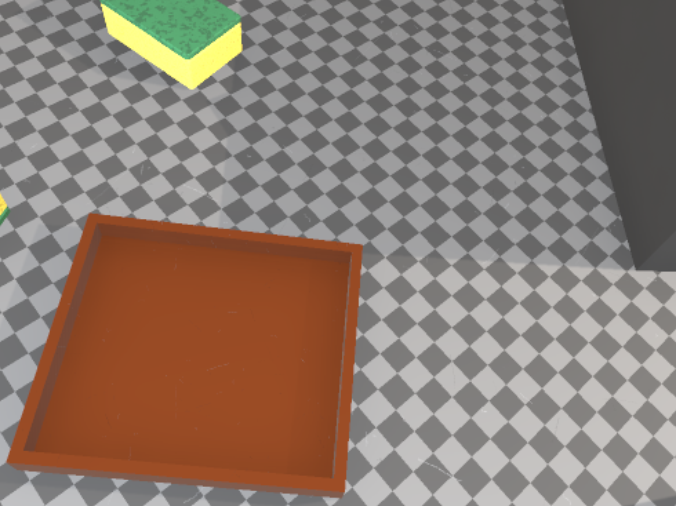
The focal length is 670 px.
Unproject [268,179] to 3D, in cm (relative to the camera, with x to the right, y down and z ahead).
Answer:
(-5.0, -5.3, 48.4)

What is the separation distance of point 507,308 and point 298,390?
151 millimetres

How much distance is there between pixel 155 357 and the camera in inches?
16.16

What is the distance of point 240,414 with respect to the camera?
1.307ft

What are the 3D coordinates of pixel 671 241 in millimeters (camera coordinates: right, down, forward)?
(223, -7, 439)

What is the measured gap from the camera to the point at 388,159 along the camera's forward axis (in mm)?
503

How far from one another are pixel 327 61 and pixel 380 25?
0.066 m

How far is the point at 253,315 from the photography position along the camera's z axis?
429 mm

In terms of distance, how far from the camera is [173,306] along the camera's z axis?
16.82 inches

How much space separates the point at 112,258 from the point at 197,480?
15.6 centimetres

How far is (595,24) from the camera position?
54.5 centimetres

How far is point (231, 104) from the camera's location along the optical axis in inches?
20.29

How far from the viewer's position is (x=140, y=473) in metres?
0.363

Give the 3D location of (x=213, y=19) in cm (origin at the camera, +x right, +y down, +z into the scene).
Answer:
(-9.5, -17.7, 50.5)

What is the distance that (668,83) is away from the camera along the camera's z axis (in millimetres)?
437
